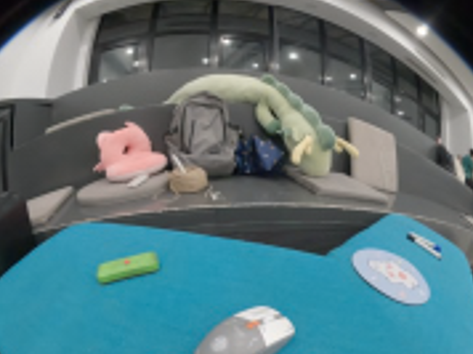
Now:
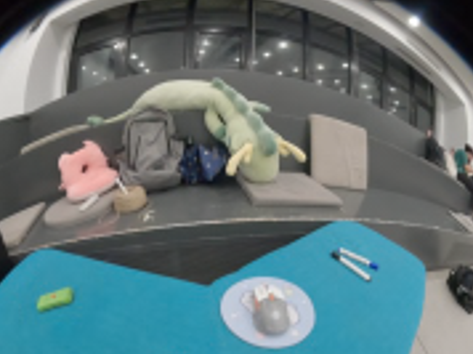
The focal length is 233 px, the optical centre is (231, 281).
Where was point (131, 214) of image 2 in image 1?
[193, 194]
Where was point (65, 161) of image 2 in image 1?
[104, 138]
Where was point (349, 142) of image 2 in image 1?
[381, 145]
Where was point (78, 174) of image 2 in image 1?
[119, 154]
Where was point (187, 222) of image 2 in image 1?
[264, 202]
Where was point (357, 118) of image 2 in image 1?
[380, 125]
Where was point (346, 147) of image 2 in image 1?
[379, 151]
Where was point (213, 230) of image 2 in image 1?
[291, 213]
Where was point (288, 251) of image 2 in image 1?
[374, 232]
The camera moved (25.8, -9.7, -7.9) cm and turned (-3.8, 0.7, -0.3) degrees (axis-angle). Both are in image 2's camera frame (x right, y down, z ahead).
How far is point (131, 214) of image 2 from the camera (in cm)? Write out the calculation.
Same point in image 1: (193, 194)
Lens distortion: too large to triangulate
Depth ≈ 85.4 cm
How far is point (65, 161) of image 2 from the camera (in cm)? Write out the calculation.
Same point in image 1: (104, 138)
Lens distortion: too large to triangulate
Depth ≈ 80.6 cm
